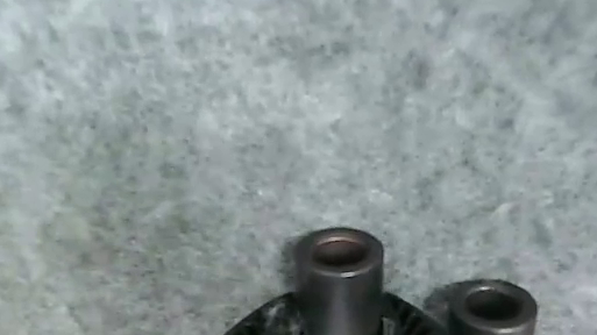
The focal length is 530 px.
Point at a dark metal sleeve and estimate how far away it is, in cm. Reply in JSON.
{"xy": [339, 282], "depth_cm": 9.6}
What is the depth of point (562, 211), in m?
0.105
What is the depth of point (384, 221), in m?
0.109
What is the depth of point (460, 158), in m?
0.101
